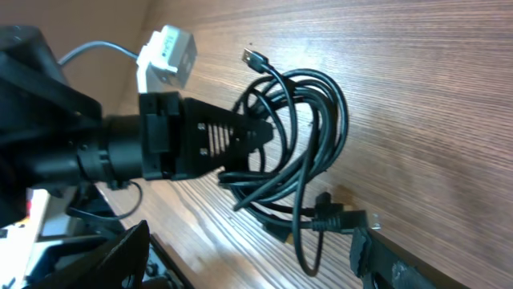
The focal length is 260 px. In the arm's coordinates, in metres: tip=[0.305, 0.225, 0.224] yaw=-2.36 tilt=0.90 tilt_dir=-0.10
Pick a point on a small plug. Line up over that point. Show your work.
Small plug: pixel (257, 61)
Where the gripper would land: (355, 221)
Gap right in the picture ~ -0.063 m
Gap up in the picture ~ 0.131 m
Picture right, in the arm's axes = (cos(yaw), sin(yaw)) = (cos(-2.36), sin(-2.36)) = (-0.710, -0.704)
Picture up, in the arm's axes = (-sin(yaw), cos(yaw)) = (0.704, -0.710)
Move = gap right * picture right + gap up * picture up = -0.063 * (-0.710, -0.704) + 0.131 * (0.704, -0.710) = (0.137, -0.049) m
Target = tip + move = (0.305, 0.225) + (0.137, -0.049) = (0.442, 0.176) m
Distance to move = sqrt(0.137**2 + (-0.049)**2) = 0.145 m
Lined up before moving (within 0.02 m)? 0.145 >= 0.02, so no
